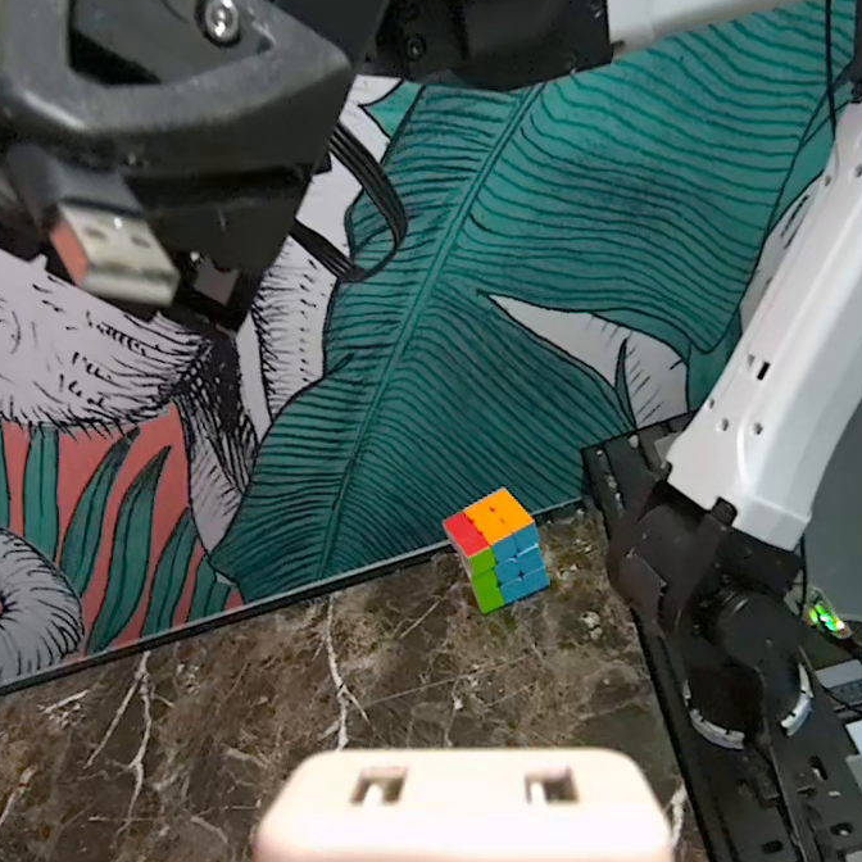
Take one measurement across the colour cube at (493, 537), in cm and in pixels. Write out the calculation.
Actual span ≈ 7.4 cm
Opposite edges: (478, 503), (522, 597)
Span in pixels = √((522 − 478)² + (597 − 503)²) = 104 px
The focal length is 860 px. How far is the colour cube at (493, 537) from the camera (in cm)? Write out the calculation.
Distance from the camera = focal length × actual span ÷ span in pixels = 860 × 7.4 ÷ 104 = 61.2 cm
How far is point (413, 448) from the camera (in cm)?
76.0
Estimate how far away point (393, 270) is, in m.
0.676
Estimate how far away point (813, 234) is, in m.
0.400
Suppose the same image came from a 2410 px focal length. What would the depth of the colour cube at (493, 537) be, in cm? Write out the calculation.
Distance from the camera = focal length × actual span ÷ span in pixels = 2410 × 7.4 ÷ 104 = 171.5 cm
